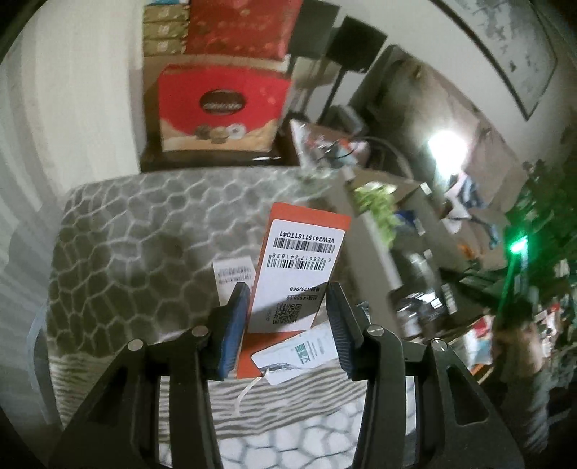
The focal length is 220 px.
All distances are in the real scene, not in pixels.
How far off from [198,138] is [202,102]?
0.117 metres

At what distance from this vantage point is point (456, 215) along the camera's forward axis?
2.312 feet

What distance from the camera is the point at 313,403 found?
16.9 centimetres

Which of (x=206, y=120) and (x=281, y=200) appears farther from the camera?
(x=206, y=120)

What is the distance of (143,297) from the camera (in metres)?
0.184

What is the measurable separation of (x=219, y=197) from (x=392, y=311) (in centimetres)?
24.3

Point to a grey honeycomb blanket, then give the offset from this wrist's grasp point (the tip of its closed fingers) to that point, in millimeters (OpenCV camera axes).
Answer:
(144, 235), offset (-163, -32, 89)

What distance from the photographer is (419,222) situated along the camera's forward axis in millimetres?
347

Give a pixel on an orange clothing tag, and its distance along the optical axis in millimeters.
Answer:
[299,260], 108 millimeters

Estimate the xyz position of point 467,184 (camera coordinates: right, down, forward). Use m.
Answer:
(1.013, -0.270, 0.917)

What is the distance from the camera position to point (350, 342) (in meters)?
0.072

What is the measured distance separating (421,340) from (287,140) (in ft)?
2.116

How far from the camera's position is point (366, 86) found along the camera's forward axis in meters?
0.898

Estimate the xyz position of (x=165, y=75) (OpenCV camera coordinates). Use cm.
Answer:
(-27.5, -35.7, 35.8)

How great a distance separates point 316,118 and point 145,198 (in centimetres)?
104.9

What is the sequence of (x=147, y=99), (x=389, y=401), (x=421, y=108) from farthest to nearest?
(x=421, y=108)
(x=147, y=99)
(x=389, y=401)

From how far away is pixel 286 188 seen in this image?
1.046 feet

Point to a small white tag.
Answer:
(299, 355)

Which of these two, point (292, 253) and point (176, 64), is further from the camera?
point (176, 64)

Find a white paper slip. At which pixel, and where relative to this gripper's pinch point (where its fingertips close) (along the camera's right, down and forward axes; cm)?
(233, 276), offset (-5.6, 1.1, 9.6)

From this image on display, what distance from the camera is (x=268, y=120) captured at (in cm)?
56.5
